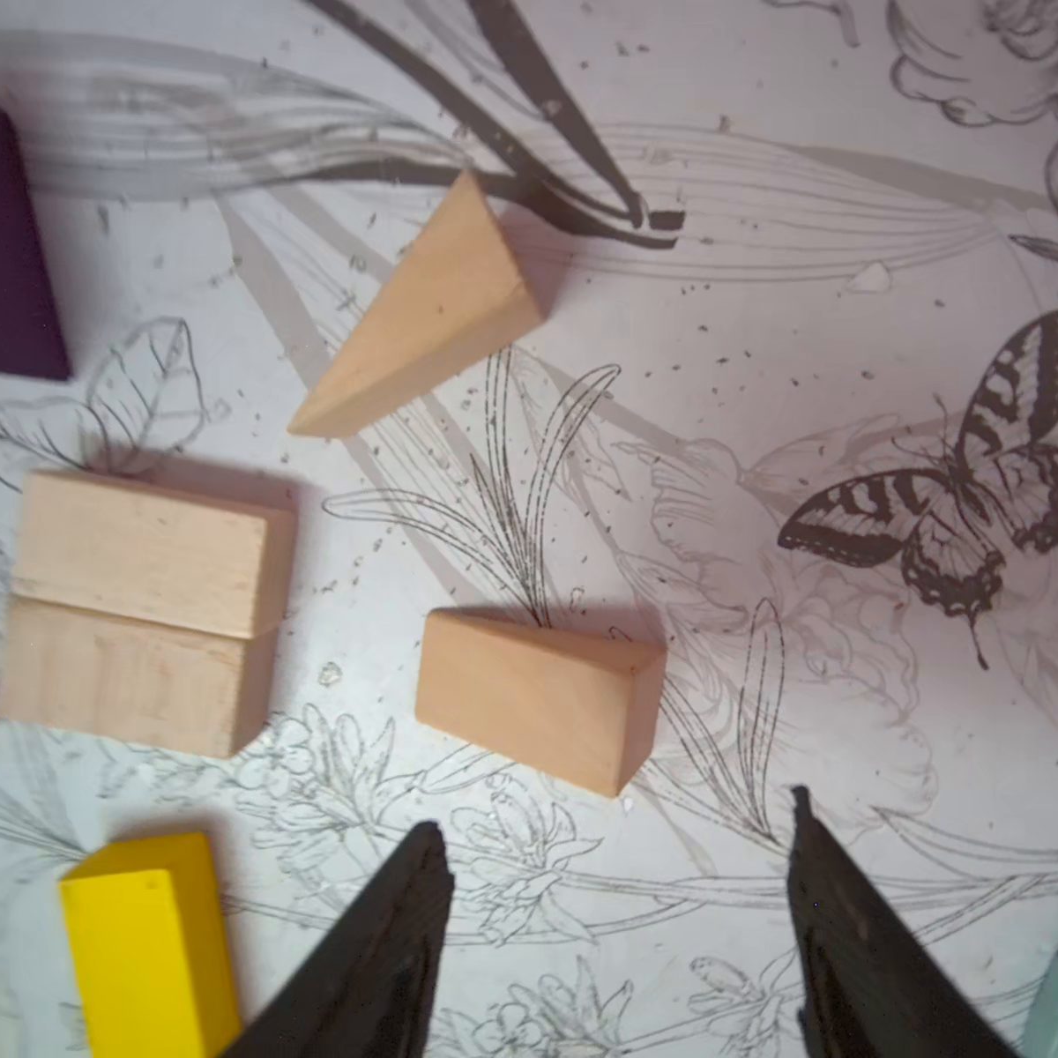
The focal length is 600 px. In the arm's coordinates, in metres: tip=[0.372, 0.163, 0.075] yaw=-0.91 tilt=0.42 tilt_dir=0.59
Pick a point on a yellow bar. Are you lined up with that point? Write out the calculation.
Yellow bar: at (145, 920)
Going straight down, the gripper lands at: (613, 739)
Error right in the image ≈ -0.119 m
Error up in the image ≈ -0.048 m
Image right, in the arm's axes = (cos(yaw), sin(yaw)) = (cos(-0.91), sin(-0.91)) = (0.614, -0.790)
Image up, in the arm's axes = (-sin(yaw), cos(yaw)) = (0.790, 0.614)
Move = error right * image right + error up * image up = -0.119 * (0.614, -0.790) + (-0.048) * (0.790, 0.614) = (-0.111, 0.065) m
Goal = tip + move = (0.372, 0.163) + (-0.111, 0.065) = (0.261, 0.228) m
Length of the move = sqrt((-0.111)^2 + 0.065^2) = 0.129 m
Lined up (within 0.02 m)? 0.129 >= 0.02, so no
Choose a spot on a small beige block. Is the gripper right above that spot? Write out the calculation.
Small beige block: at (97, 674)
Going straight down, the gripper lands at: (613, 739)
Error right in the image ≈ -0.128 m
Error up in the image ≈ 0.012 m
Image right, in the arm's axes = (cos(yaw), sin(yaw)) = (cos(-0.91), sin(-0.91)) = (0.614, -0.790)
Image up, in the arm's axes = (-sin(yaw), cos(yaw)) = (0.790, 0.614)
Move = error right * image right + error up * image up = -0.128 * (0.614, -0.790) + 0.012 * (0.790, 0.614) = (-0.069, 0.108) m
Goal = tip + move = (0.372, 0.163) + (-0.069, 0.108) = (0.303, 0.271) m
Length of the move = sqrt((-0.069)^2 + 0.108^2) = 0.128 m
Lined up (within 0.02 m)? 0.128 >= 0.02, so no
